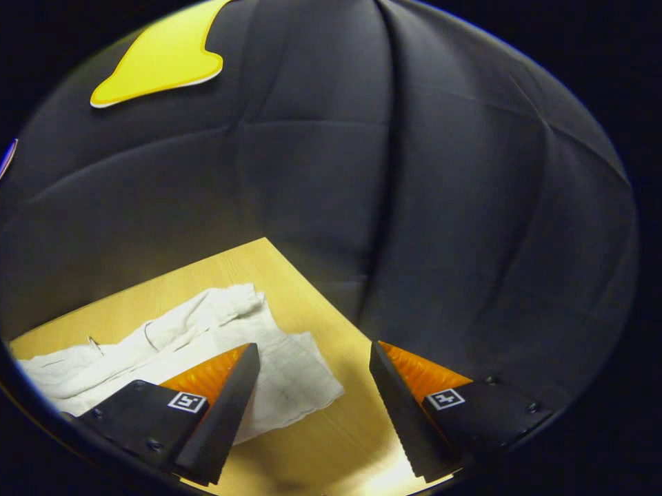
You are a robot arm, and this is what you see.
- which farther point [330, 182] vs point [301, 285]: point [330, 182]
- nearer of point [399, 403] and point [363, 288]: point [399, 403]
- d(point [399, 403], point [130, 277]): 15.4 inches
